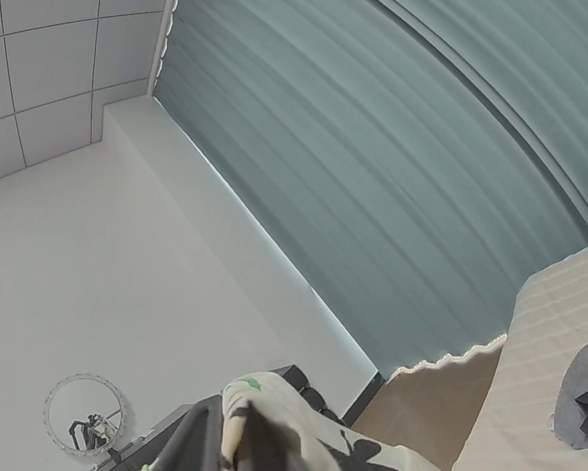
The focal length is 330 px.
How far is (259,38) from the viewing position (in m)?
1.711

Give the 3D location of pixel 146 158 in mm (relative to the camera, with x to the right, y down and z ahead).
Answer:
(-1066, -571, 2239)

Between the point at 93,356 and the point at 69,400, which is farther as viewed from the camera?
the point at 93,356

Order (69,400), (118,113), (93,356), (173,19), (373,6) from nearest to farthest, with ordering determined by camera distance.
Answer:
1. (373,6)
2. (69,400)
3. (93,356)
4. (173,19)
5. (118,113)

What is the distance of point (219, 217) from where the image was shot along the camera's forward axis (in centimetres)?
229.9

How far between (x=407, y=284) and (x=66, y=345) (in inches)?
82.57

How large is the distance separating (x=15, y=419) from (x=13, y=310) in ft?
2.294

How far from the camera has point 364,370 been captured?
2.295m

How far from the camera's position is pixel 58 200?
2115mm

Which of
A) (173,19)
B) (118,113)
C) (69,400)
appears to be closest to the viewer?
(69,400)

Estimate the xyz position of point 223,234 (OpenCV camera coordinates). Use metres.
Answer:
(-0.481, -0.007, 2.250)

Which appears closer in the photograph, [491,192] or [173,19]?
[491,192]

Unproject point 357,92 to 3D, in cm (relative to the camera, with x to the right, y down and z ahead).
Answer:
(32.1, -67.7, 154.6)

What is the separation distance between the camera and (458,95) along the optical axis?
1.280m

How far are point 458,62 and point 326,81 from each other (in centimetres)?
64.9

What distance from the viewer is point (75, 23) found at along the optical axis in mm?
1514

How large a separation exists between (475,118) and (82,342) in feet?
7.969

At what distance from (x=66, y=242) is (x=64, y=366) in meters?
0.884

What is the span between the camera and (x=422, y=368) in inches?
83.56

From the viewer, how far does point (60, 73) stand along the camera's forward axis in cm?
171.1

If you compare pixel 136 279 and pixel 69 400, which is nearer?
pixel 69 400

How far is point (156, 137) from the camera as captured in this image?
2367mm

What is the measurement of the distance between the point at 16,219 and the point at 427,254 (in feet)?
8.843
